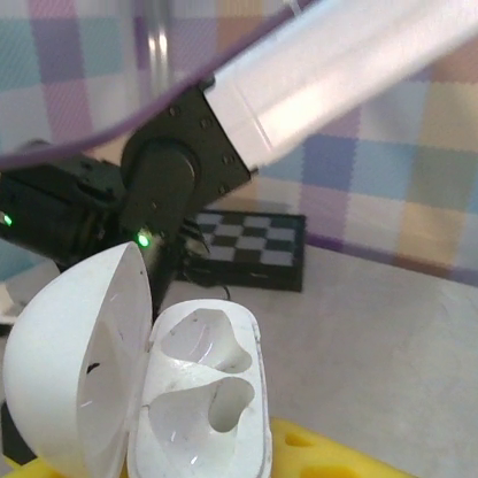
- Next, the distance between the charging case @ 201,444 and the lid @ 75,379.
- roughly 2.1 cm
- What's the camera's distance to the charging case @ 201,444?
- roughly 6.4 cm
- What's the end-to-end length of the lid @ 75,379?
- roughly 3.3 cm
